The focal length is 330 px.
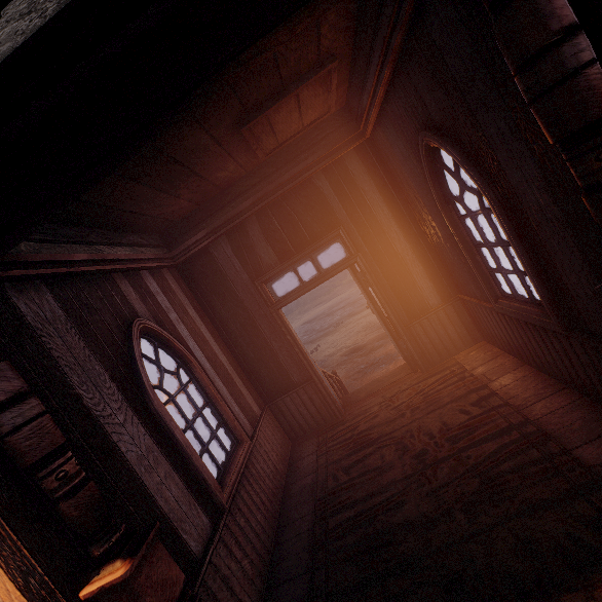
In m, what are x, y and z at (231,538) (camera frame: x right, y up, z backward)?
(-0.71, -2.41, -3.29)

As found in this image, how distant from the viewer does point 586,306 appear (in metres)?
2.57

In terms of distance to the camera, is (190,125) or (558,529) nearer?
(558,529)

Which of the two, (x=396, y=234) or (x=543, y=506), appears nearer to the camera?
(x=543, y=506)

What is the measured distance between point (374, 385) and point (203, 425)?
10604mm

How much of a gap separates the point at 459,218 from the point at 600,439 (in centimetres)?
245

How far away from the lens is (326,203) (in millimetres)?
5333

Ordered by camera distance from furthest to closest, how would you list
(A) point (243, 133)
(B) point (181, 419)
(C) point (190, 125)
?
(B) point (181, 419) > (A) point (243, 133) > (C) point (190, 125)

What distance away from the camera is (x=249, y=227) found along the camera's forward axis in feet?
18.0

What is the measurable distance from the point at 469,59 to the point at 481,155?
0.74 m

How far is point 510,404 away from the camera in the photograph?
12.3 feet

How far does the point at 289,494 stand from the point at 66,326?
3.54m

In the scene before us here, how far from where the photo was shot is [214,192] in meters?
5.25

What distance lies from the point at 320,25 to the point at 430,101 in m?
1.21

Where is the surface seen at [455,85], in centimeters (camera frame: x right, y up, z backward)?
(118, 165, -255)

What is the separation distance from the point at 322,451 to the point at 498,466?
263 cm

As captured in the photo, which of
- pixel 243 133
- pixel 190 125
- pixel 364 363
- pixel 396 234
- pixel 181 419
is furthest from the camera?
pixel 181 419

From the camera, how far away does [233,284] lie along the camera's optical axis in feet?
18.5

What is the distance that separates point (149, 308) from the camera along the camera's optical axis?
430 centimetres

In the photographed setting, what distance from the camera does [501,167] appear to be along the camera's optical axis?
2.58m

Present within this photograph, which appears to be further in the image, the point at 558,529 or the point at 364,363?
the point at 364,363

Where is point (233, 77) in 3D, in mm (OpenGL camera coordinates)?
(-427, 1406, -2086)

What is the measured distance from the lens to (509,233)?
2840 millimetres
